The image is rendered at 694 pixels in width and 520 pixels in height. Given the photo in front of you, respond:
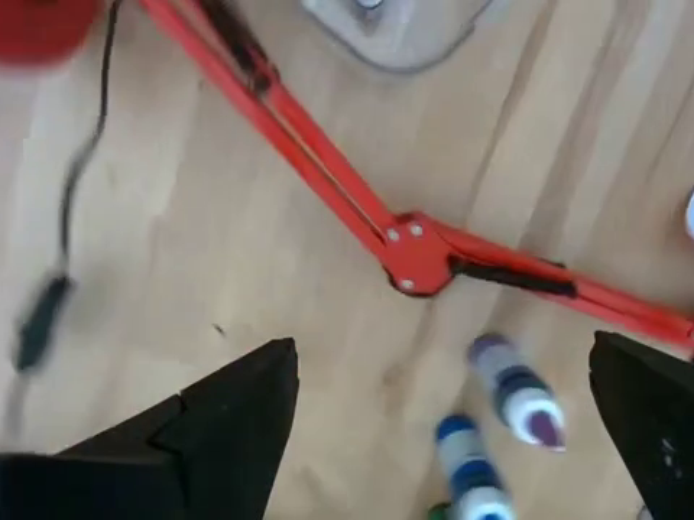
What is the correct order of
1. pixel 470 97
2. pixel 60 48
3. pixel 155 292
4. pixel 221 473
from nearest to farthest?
pixel 221 473 → pixel 60 48 → pixel 470 97 → pixel 155 292

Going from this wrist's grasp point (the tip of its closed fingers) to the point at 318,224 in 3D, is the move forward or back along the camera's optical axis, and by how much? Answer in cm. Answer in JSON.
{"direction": "forward", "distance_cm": 21.3}

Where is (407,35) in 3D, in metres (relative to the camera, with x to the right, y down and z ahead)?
(0.038, -0.142, 0.294)

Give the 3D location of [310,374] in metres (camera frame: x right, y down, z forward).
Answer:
(-0.026, 0.084, 0.344)

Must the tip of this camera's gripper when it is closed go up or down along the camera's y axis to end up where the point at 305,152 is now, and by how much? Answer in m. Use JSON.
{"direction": "up", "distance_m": 0.078}

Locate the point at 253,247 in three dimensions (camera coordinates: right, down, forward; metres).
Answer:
(-0.062, -0.008, 0.325)

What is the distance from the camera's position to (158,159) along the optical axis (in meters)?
0.313

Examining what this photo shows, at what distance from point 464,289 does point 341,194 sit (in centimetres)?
12.1

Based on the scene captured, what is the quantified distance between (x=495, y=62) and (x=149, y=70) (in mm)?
217

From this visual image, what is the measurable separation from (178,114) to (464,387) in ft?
0.896

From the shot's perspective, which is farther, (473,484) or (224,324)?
(224,324)

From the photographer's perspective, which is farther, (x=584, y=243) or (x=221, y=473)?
(x=584, y=243)

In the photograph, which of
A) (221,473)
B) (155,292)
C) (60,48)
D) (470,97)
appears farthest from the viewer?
(155,292)

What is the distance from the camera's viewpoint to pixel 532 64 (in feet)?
0.969

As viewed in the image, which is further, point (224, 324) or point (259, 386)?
point (224, 324)

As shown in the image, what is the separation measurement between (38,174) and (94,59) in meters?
0.081

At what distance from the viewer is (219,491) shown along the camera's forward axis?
0.236 ft

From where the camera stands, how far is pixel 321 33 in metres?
0.295

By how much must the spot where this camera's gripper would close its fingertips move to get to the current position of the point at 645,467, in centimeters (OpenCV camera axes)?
(3.3, 1.8, -2.8)

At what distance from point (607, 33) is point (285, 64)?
21.1 cm

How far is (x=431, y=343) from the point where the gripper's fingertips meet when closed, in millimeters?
237

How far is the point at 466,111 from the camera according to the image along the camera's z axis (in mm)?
303

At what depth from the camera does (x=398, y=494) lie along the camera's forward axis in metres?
0.365

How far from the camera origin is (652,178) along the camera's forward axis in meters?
0.309

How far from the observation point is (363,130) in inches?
12.08

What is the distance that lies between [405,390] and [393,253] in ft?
0.395

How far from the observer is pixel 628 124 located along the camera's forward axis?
0.302m
